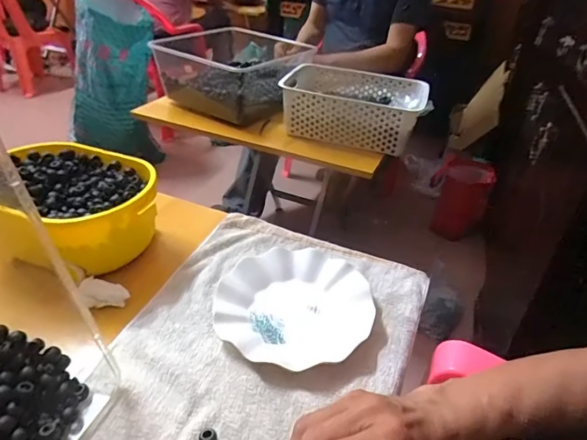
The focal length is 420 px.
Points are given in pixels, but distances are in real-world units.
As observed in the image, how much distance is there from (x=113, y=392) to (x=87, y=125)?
1454 mm

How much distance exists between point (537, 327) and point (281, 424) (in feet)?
2.563

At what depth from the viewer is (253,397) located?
421mm

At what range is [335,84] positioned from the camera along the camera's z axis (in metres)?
1.035

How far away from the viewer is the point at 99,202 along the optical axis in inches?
21.58

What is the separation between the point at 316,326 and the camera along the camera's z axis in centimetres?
49.4

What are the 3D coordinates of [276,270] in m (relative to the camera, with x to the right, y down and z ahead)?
(-0.022, 0.067, 0.565)

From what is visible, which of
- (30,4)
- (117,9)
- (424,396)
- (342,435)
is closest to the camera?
(342,435)

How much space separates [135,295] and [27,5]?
99.04 inches

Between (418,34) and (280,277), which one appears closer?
(280,277)

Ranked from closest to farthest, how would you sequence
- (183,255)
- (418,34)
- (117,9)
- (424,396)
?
1. (424,396)
2. (183,255)
3. (418,34)
4. (117,9)

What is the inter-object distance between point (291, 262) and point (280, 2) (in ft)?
5.731

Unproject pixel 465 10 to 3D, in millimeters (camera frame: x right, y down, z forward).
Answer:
(732, -891, 1757)

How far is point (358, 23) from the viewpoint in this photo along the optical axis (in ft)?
5.513

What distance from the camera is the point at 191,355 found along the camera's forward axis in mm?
463

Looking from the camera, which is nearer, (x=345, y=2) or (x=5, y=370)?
(x=5, y=370)

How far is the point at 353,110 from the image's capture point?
85.5 cm

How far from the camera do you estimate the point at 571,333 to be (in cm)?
91.1

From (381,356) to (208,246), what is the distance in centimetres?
27.7

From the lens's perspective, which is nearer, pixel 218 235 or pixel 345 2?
pixel 218 235

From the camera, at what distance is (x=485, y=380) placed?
38.0cm

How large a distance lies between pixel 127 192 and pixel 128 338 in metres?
0.195

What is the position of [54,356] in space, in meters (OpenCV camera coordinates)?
(-0.222, 0.127, 0.409)
